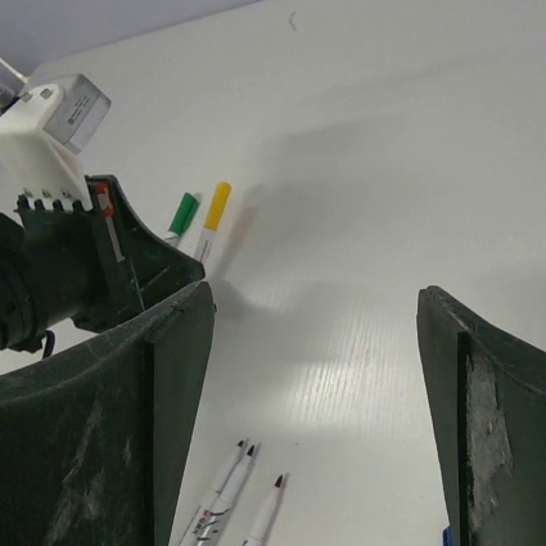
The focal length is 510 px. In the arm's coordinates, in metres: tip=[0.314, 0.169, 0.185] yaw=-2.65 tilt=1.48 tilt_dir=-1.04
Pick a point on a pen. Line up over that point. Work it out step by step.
Pen: at (266, 520)
Going straight down, the gripper lands at: (457, 424)
Offset right in the image ≈ -0.118 m
Offset up in the image ≈ -0.045 m
Image right, in the arm's axes = (cos(yaw), sin(yaw)) = (cos(-2.65), sin(-2.65)) = (-0.882, -0.472)
Image up, in the arm's axes = (-sin(yaw), cos(yaw)) = (0.472, -0.882)
Move = offset right × image right + offset up × image up = -0.118 × (-0.882, -0.472) + (-0.045) × (0.472, -0.882) = (0.083, 0.095) m
New position = tip + move = (0.314, 0.169) + (0.083, 0.095) = (0.397, 0.264) m
Length of the move = √(0.083² + 0.095²) = 0.126 m
Lined up before the move (within 0.02 m)? 0.126 ≥ 0.02, so no
